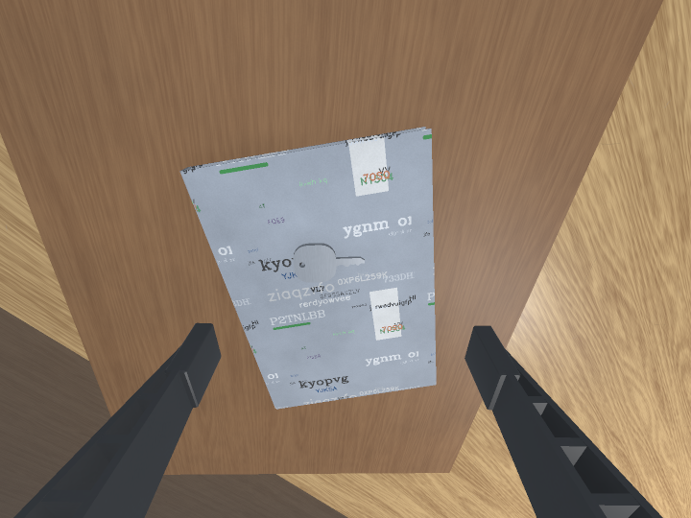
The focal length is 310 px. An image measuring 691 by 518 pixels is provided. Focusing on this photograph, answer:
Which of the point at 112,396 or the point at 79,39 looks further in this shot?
the point at 112,396

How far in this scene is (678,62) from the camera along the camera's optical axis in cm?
17.1

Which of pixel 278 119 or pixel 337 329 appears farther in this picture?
pixel 337 329

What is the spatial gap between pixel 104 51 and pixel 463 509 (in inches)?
22.30

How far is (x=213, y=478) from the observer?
62.94 inches

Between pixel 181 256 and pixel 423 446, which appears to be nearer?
pixel 181 256

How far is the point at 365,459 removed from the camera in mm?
332

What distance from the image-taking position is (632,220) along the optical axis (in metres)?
0.215

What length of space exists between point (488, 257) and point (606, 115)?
0.106 metres

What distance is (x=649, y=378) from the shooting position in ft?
0.971

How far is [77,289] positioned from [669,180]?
0.411 m

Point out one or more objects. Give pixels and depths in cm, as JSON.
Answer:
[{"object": "book", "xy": [359, 304], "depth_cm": 22.0}, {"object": "key", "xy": [320, 262], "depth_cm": 19.8}]

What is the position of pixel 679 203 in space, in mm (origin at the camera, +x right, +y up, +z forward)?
(231, 38, 211)

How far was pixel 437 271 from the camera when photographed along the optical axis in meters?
0.225

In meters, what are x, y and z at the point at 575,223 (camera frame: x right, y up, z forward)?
(0.161, 0.024, 0.214)

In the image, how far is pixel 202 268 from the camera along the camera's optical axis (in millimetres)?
213

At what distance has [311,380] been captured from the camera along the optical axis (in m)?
0.253

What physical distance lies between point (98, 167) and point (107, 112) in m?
0.033
